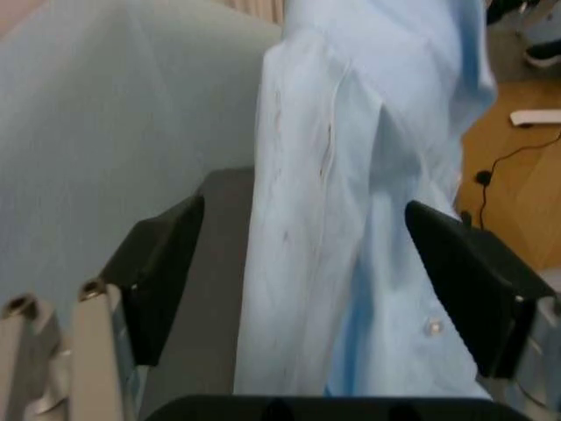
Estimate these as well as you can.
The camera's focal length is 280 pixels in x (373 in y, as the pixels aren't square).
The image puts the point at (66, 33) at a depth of 436 mm.
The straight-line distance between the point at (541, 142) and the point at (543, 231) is 369 mm.
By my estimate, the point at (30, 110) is 368 mm from the camera.
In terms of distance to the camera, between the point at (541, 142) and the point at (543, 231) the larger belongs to the point at (541, 142).
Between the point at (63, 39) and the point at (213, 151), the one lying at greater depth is the point at (213, 151).
